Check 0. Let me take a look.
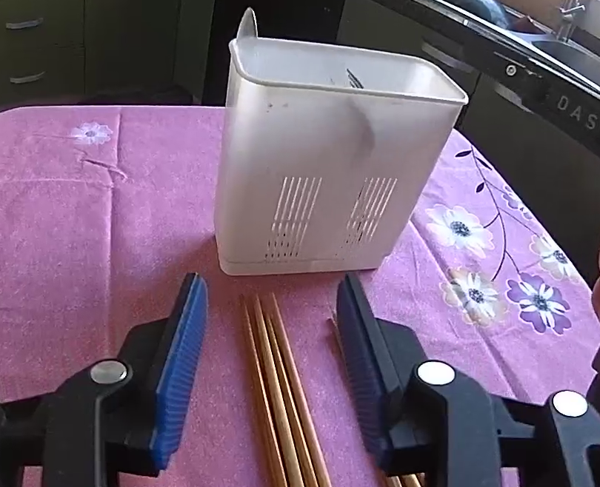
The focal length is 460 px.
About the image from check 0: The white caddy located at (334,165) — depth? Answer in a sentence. From where the picture was taken, the white caddy located at (334,165) is about 0.266 meters away.
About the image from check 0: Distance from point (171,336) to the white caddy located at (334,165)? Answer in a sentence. The direct distance between the white caddy located at (334,165) and point (171,336) works out to 0.188 meters.
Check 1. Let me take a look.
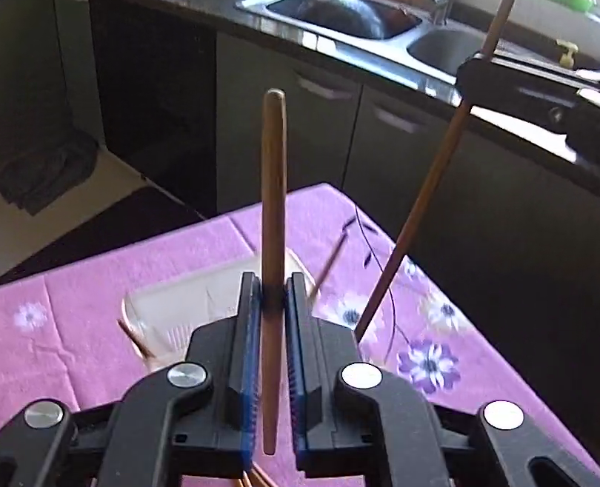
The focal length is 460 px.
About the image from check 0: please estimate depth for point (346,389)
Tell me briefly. Point (346,389) appears at a camera distance of 0.281 meters.
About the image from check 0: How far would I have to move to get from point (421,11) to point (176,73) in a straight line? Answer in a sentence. A string stretched from point (421,11) to point (176,73) would measure 1.283 meters.
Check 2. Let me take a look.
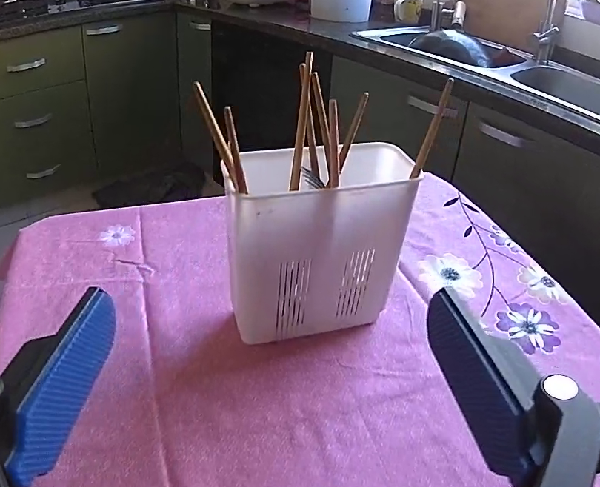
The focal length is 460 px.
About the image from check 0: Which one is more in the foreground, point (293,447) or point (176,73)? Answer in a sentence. Of point (293,447) and point (176,73), the camera is closer to point (293,447).
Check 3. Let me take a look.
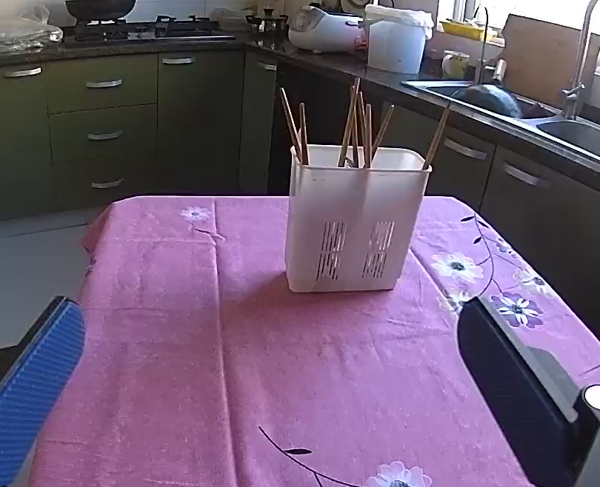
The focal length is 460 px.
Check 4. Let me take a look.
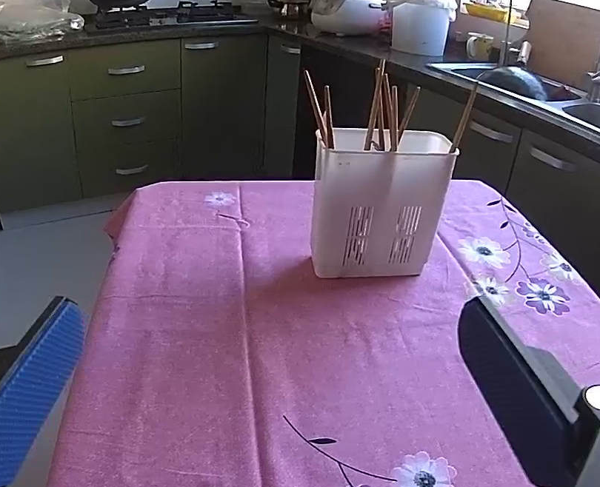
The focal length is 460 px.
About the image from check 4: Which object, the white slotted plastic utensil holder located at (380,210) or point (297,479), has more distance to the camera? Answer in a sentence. Of the white slotted plastic utensil holder located at (380,210) and point (297,479), the camera is farther from the white slotted plastic utensil holder located at (380,210).
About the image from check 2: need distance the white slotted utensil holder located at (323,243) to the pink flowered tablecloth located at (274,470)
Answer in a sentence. The 3D distance between the white slotted utensil holder located at (323,243) and the pink flowered tablecloth located at (274,470) comes to 0.169 meters.
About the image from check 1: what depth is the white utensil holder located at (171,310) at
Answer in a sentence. The white utensil holder located at (171,310) has a depth from the camera of 0.336 meters.
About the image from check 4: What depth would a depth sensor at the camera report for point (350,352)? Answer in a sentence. From where the picture was taken, point (350,352) is about 0.420 meters away.
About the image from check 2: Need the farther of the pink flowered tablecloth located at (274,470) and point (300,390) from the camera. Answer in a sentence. From the camera's viewpoint, the farther of the pink flowered tablecloth located at (274,470) and point (300,390) is point (300,390).
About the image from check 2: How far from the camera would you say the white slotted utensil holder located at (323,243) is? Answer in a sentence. Looking through the camera, the white slotted utensil holder located at (323,243) is about 0.332 meters away.
